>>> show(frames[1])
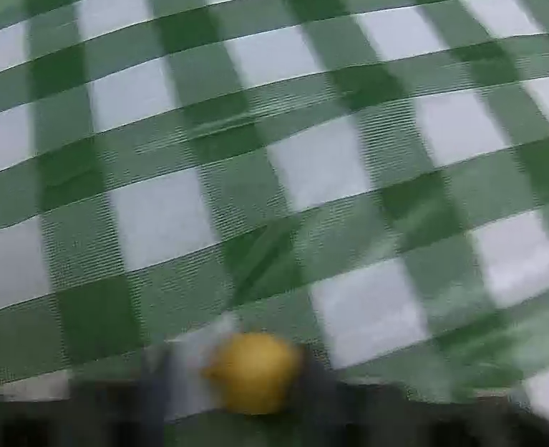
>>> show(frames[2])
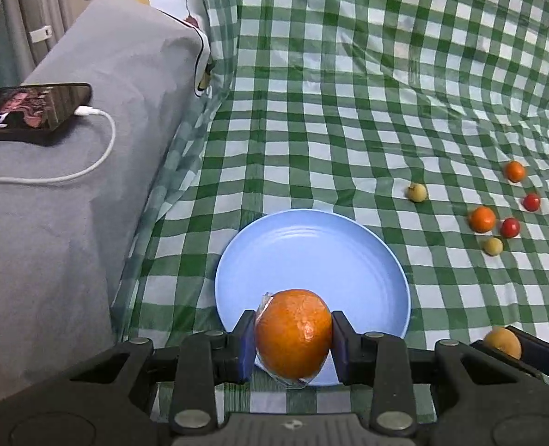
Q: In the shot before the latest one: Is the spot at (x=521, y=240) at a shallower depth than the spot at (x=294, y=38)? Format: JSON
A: {"answer": true}
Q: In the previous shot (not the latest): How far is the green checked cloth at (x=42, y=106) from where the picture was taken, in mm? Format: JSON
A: {"answer_mm": 205}
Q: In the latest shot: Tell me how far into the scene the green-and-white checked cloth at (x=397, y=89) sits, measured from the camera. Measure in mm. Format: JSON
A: {"answer_mm": 577}
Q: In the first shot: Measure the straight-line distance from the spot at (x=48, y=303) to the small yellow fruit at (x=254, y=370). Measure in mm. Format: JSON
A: {"answer_mm": 75}
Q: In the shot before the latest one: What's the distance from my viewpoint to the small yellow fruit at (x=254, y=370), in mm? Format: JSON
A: {"answer_mm": 149}
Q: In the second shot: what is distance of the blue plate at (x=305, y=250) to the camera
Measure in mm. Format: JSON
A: {"answer_mm": 371}
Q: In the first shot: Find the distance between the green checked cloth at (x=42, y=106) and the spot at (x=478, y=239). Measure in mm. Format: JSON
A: {"answer_mm": 180}
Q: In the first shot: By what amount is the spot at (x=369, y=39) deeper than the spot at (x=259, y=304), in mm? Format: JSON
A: {"answer_mm": 49}
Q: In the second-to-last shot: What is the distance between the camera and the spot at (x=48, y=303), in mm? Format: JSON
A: {"answer_mm": 168}
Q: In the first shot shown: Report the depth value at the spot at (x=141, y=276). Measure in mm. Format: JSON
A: {"answer_mm": 173}
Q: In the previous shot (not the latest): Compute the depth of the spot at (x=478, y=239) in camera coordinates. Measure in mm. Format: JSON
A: {"answer_mm": 180}
